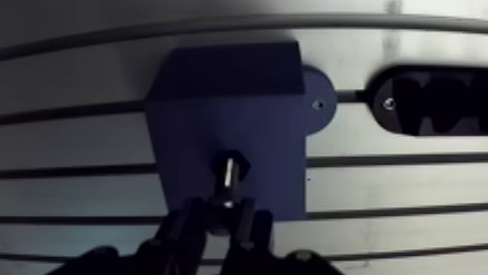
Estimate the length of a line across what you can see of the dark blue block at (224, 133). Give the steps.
Real size ≈ 7.3 cm
Endpoints: (152, 137), (305, 130)
Apparent size = sqrt((305 - 152)^2 + (137 - 130)^2) = 153 px
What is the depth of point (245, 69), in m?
0.209
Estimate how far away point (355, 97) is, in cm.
26.9
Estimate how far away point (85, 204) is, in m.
0.308
